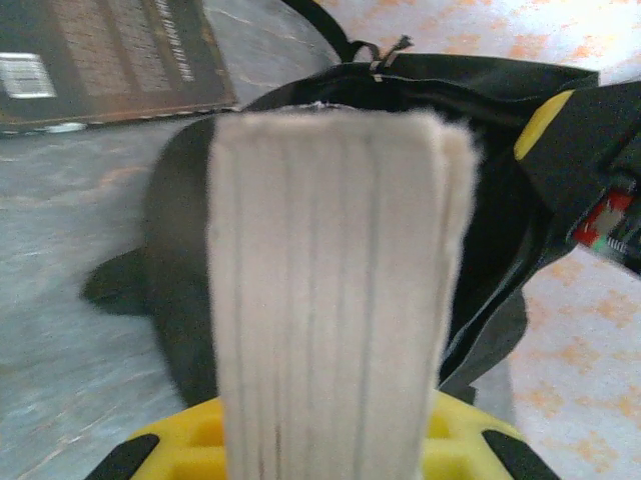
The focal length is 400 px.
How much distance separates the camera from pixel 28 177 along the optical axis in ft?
0.88

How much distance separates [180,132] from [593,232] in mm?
313

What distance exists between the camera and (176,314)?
0.950ft

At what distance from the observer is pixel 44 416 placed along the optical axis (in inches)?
9.77

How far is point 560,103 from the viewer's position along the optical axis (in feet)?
0.57

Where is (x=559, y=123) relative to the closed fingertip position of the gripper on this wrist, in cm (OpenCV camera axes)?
(10.5, -8.6, 7.6)

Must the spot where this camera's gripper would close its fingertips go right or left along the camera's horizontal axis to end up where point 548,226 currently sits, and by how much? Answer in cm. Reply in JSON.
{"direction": "right", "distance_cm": 9.4}

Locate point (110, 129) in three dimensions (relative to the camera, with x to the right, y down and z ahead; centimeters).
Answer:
(-16.3, -8.9, 31.0)

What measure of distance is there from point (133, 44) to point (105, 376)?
26.3cm

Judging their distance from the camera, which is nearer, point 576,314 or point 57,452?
point 57,452

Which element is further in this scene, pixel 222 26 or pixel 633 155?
pixel 222 26

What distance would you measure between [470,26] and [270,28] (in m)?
0.27

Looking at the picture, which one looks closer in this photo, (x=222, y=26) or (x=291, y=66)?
(x=222, y=26)

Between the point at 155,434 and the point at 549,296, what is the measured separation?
746 mm

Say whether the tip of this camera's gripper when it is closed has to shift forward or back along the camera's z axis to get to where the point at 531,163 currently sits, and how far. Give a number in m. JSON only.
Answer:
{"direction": "forward", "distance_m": 0.081}

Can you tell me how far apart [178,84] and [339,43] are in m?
0.26

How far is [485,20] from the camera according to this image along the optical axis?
511mm

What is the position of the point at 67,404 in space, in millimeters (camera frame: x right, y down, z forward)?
(-164, 108, 257)

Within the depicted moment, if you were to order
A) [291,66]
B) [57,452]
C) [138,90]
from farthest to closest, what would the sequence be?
[291,66] > [138,90] > [57,452]

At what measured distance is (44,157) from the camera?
27.6 cm

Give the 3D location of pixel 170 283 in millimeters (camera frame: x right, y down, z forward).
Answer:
(-108, 32, 293)

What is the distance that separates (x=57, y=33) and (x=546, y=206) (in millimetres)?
338

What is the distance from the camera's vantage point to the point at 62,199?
0.914 feet

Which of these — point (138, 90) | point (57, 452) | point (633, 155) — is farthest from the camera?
point (138, 90)

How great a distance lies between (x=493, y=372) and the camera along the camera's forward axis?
2.072 ft

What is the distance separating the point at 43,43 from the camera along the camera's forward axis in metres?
0.28

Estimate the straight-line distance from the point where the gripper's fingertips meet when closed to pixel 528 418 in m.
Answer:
0.71
